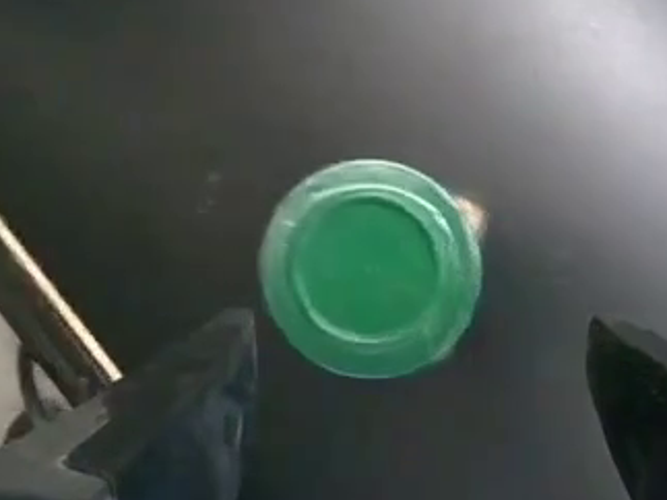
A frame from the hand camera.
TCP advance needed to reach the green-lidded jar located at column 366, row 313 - 0.023 m
